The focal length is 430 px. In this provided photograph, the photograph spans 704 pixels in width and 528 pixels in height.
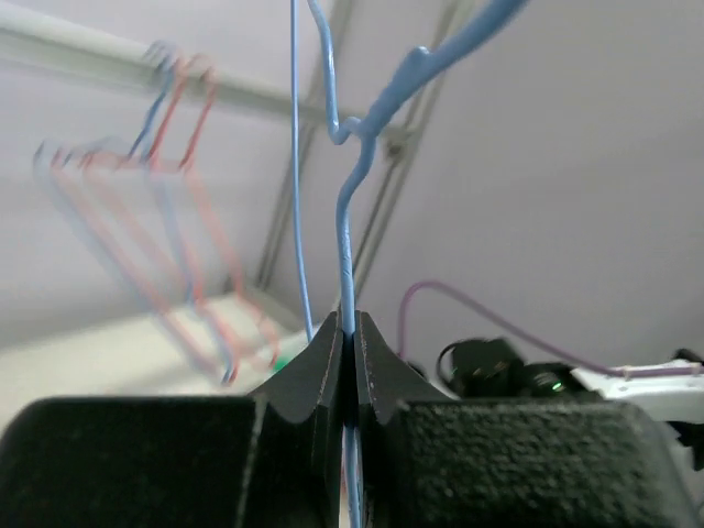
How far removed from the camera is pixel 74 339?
29.57 inches

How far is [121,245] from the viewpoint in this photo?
793mm

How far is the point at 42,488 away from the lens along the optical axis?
30 mm

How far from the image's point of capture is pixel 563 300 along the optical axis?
77.7 cm

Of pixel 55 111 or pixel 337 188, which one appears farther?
pixel 337 188

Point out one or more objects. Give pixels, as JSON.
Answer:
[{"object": "blue hanger", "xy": [344, 220]}]

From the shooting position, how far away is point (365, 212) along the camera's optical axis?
91.5 cm

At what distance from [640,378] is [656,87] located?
46.5 cm

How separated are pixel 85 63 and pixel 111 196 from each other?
1.481 ft

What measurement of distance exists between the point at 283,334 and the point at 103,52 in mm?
724

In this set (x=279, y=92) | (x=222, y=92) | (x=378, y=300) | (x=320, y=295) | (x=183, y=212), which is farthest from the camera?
(x=320, y=295)

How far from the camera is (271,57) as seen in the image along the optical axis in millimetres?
843

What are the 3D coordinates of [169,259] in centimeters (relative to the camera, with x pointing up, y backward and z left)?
(2.5, -90.1, 38.6)

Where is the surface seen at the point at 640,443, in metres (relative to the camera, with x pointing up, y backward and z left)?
(-0.013, -0.032, -0.021)

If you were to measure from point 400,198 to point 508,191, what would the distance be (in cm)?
22.2

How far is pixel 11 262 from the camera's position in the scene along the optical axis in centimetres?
65.5

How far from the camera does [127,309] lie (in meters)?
0.869

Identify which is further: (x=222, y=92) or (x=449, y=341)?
(x=449, y=341)
